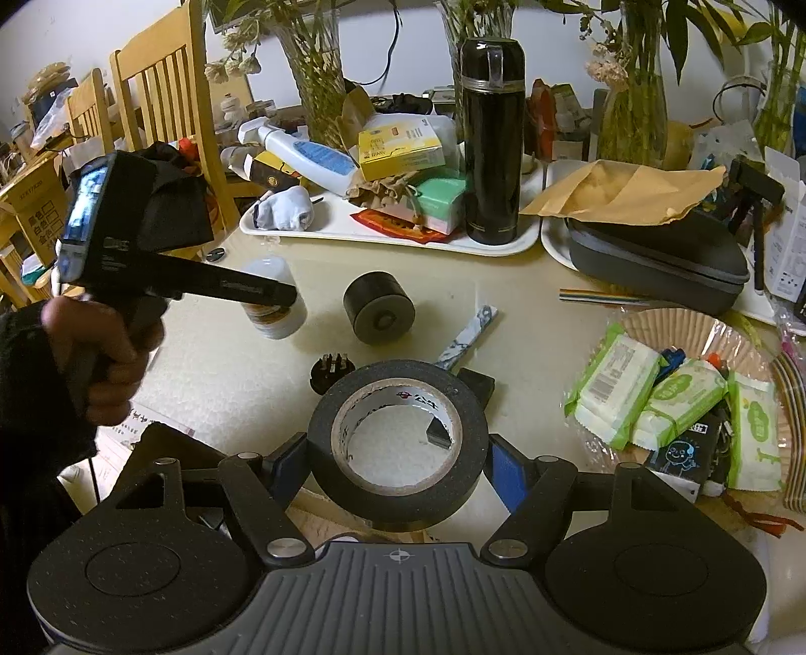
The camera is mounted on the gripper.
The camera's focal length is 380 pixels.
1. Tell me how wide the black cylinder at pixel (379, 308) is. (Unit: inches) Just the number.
2
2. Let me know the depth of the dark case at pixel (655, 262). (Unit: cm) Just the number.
28
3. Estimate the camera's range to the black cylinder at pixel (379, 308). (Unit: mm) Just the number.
319
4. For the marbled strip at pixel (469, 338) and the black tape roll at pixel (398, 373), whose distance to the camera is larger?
marbled strip
